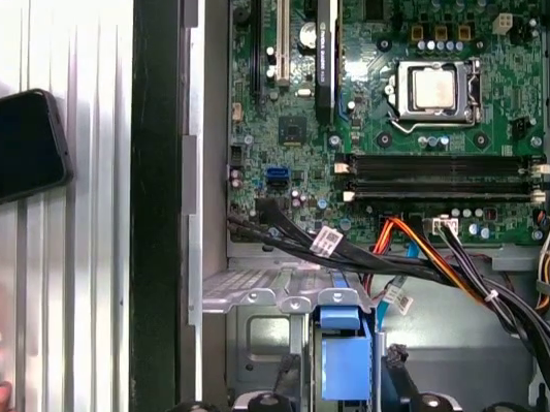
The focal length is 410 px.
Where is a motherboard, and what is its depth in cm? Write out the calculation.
Position in the image: (387, 77)
Edge pixels: (231, 101), (544, 101)
Size in pixels = 544 - 231 = 313 px
Physical size ≈ 24.5 cm
Depth = focal length * physical size / size in pixels = 410 * 24.5 / 313 = 32.1 cm
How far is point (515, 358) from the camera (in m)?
0.33
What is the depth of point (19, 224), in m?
0.33
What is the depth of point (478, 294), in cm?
25.9
